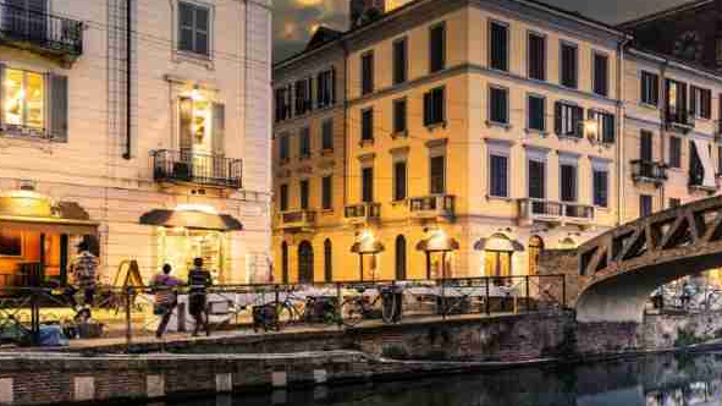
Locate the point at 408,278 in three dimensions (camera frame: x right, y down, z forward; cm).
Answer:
(213, 322, 3445)

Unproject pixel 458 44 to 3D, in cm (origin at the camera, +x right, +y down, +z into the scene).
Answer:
(409, -644, 3295)

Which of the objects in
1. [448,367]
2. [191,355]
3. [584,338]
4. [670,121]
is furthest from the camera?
[670,121]

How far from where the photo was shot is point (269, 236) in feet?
84.3

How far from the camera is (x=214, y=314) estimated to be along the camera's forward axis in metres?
20.0

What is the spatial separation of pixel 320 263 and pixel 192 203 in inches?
704

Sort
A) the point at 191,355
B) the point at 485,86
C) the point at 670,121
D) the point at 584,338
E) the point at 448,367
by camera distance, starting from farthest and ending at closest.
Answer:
1. the point at 670,121
2. the point at 485,86
3. the point at 584,338
4. the point at 448,367
5. the point at 191,355

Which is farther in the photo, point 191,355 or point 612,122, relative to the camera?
point 612,122

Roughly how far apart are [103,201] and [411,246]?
1442 centimetres

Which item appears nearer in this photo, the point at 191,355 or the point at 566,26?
the point at 191,355

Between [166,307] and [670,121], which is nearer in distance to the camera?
[166,307]

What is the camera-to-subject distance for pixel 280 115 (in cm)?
4594

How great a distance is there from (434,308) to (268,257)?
210 inches

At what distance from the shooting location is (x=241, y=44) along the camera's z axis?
26050 mm

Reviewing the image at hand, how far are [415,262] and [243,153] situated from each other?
10976 mm

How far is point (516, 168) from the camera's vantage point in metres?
33.6

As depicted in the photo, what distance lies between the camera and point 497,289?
27.1 m

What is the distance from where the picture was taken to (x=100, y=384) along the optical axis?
54.7ft

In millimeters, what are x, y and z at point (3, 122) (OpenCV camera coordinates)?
(-8551, -1909, 22020)

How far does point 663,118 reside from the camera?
39.2m

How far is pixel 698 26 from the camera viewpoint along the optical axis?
4604cm

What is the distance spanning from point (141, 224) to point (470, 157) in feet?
45.6

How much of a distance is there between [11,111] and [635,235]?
1785cm
